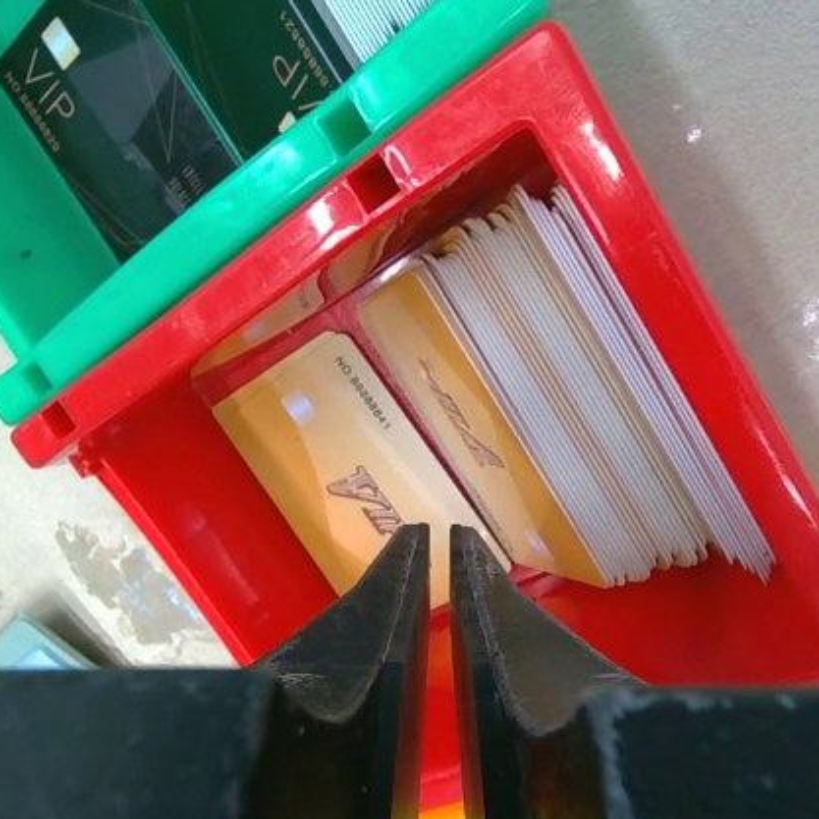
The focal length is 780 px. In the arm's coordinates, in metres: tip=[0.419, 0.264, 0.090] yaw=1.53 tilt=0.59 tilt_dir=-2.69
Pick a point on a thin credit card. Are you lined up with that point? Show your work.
Thin credit card: pixel (317, 427)
Spot straight below the gripper: (493, 462)
Error right in the image: about -0.062 m
Error up in the image: about -0.007 m (measured in the arm's xy plane; from this camera angle, the point appears above the landing spot)
Image right, in the arm's axes = (cos(yaw), sin(yaw)) = (cos(1.53), sin(1.53)) = (0.041, 0.999)
Image up, in the arm's axes = (-sin(yaw), cos(yaw)) = (-0.999, 0.041)
Move = error right * image right + error up * image up = -0.062 * (0.041, 0.999) + (-0.007) * (-0.999, 0.041) = (0.004, -0.062) m
Target = tip + move = (0.419, 0.264) + (0.004, -0.062) = (0.423, 0.202) m
Length of the move = sqrt(0.004^2 + (-0.062)^2) = 0.062 m
Lined up (within 0.02 m)? 0.062 >= 0.02, so no
